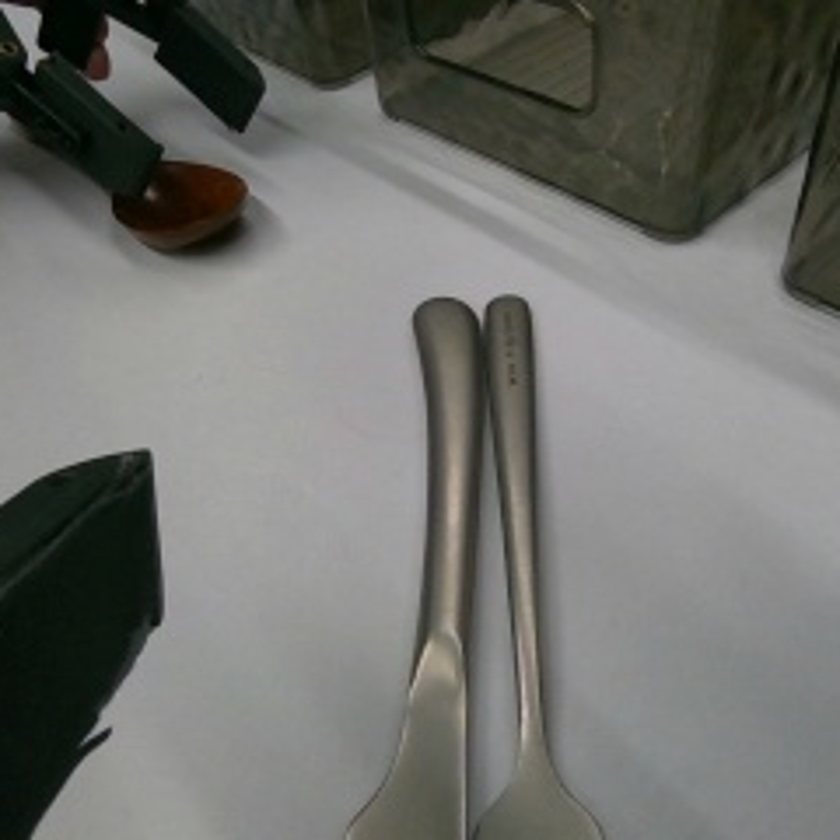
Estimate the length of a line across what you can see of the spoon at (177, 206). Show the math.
Physical size ≈ 3.6 cm
Opposite edges: (139, 236), (222, 172)
Size in the image = √((222 − 139)² + (236 − 172)²) = 105 px
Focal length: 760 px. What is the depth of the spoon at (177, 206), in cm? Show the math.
Depth = focal length × physical size / size in the image = 760 × 3.6 / 105 = 26.1 cm
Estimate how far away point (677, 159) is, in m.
0.21
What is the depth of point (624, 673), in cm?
14.4
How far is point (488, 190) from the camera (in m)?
0.26
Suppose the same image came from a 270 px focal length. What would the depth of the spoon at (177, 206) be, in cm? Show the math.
Depth = focal length × physical size / size in the image = 270 × 3.6 / 105 = 9.3 cm
